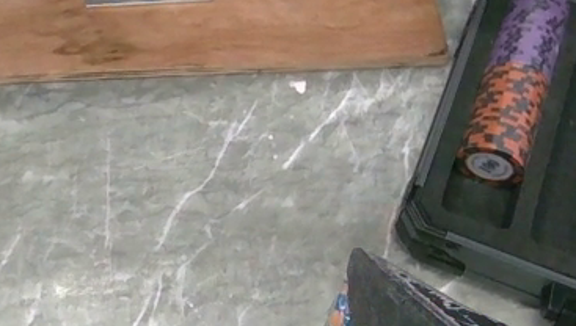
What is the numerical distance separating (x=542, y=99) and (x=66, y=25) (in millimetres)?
334

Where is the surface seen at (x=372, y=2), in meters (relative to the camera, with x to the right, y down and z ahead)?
(0.062, -0.122, 0.534)

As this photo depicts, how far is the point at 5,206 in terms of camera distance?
0.441 metres

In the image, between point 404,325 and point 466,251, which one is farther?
point 466,251

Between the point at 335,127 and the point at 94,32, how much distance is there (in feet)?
0.633

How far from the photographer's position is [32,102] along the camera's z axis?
481mm

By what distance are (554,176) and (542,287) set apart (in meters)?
0.076

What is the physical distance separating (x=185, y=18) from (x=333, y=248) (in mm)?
208

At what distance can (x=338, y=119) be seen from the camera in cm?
49.6

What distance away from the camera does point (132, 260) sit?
43.1cm

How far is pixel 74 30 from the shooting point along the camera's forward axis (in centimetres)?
50.0

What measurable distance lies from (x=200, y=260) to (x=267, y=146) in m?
0.097

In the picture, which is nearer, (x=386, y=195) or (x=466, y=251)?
(x=466, y=251)

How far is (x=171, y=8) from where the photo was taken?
51.7 cm

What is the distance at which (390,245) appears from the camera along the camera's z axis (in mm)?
454

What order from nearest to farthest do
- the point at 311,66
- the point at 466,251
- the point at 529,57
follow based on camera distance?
the point at 466,251 → the point at 529,57 → the point at 311,66

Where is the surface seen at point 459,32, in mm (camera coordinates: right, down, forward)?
(126, -99, 540)

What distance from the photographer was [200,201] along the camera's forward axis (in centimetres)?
45.6

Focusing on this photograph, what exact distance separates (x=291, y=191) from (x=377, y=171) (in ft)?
0.201

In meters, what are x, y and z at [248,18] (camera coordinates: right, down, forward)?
(-0.031, -0.110, 0.519)

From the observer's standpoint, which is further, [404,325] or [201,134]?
[201,134]

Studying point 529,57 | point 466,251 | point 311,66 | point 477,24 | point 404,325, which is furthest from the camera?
point 311,66

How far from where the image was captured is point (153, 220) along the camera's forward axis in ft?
1.464
